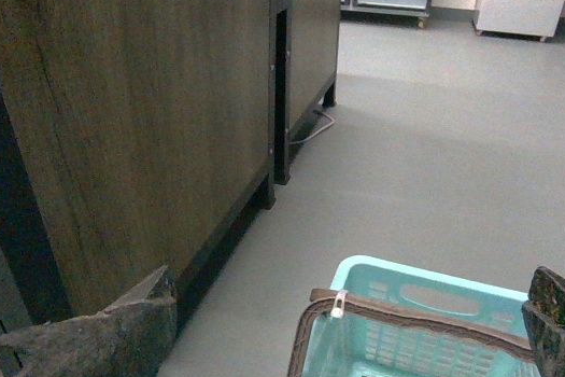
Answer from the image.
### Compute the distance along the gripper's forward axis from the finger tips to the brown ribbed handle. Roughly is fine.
0.20 m

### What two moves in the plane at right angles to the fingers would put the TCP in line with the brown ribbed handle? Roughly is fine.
0.05 m right, 0.21 m down

